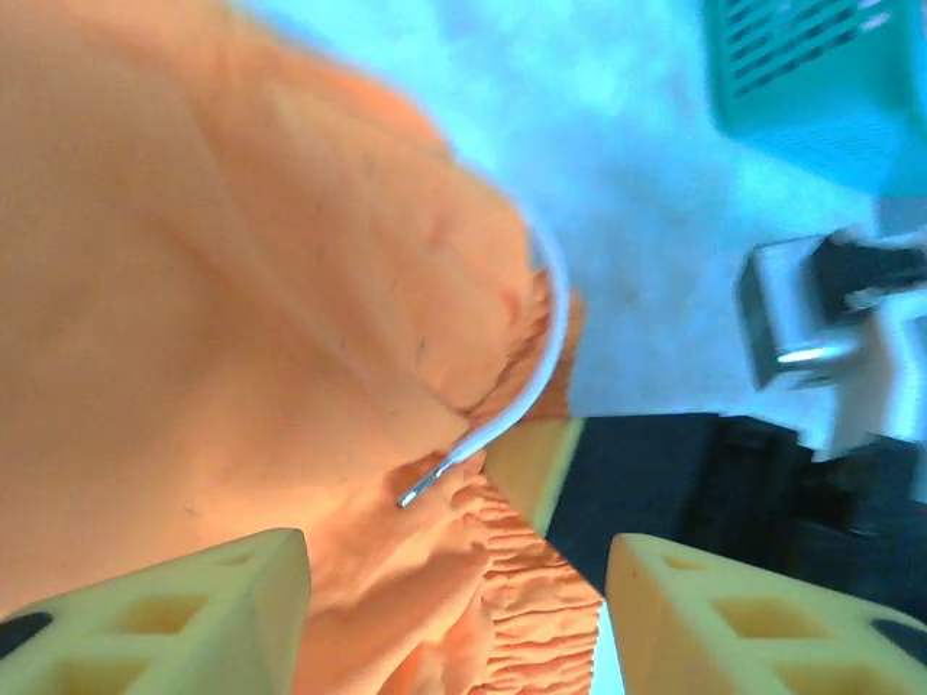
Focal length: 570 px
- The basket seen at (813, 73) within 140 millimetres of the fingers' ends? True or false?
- False.
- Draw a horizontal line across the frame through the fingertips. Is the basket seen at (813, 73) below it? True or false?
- False.
